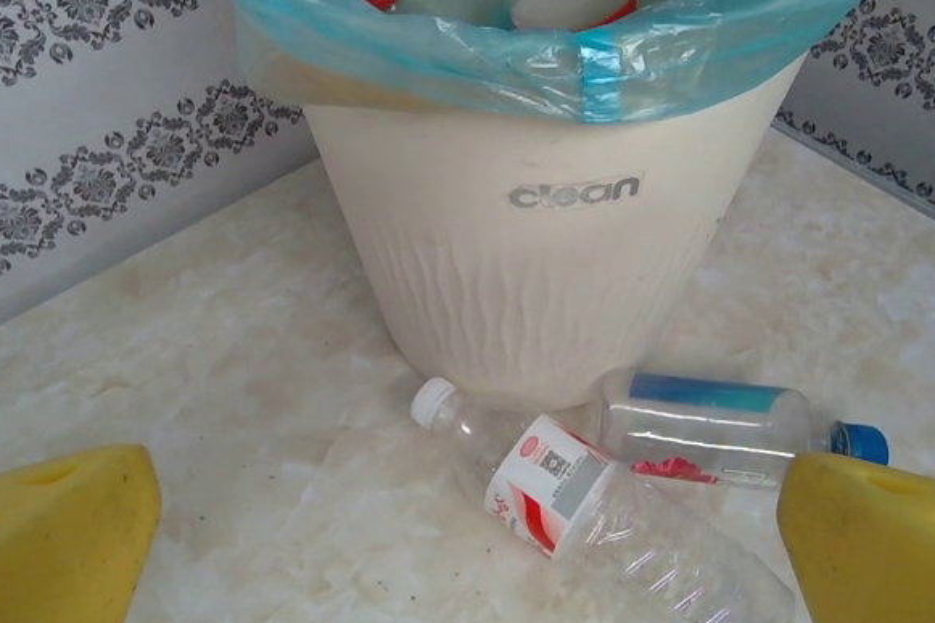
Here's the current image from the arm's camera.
1. Which side of the photo, top or bottom, should a crop start from so that the turquoise liner at (601, 70) disappears before the white-capped bottle at (578, 496)?
top
2. Sweeping sideways from the photo's centre, which direction gets you to the blue-capped bottle at (731, 422) before you hit the edge, right or left?
right
3. If y grows downward from the top of the photo, does the turquoise liner at (601, 70) have a smaller y than the white-capped bottle at (578, 496)?
yes
4. After spinning the image a half circle, would the blue-capped bottle at (731, 422) lie right or left of centre?
left
